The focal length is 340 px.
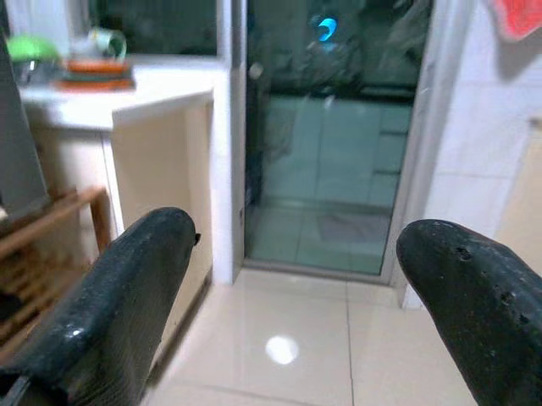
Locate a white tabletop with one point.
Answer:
(111, 105)

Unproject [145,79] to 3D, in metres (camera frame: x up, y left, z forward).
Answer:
(0.363, 0.373, 1.026)

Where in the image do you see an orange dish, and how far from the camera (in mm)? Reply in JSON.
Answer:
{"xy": [94, 74], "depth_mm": 842}

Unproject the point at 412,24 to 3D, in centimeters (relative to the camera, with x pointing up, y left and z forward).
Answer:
(52.5, -43.4, 100.8)

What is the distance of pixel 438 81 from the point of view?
2.906 ft

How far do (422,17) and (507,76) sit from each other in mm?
323

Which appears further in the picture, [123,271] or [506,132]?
[506,132]

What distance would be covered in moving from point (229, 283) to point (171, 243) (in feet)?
4.142

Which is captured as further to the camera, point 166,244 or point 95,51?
point 95,51

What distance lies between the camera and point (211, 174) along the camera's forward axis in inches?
43.15

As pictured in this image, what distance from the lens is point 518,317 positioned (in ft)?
0.200

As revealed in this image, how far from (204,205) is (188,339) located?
42.5 centimetres

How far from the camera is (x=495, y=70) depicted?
0.819 m

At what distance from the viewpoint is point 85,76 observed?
2.728 ft

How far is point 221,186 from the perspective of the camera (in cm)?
112.0

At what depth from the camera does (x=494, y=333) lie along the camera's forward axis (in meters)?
0.066

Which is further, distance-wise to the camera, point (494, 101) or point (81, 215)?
point (494, 101)

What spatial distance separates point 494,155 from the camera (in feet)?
2.808

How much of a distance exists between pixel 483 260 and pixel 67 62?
990mm

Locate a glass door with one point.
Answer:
(331,143)
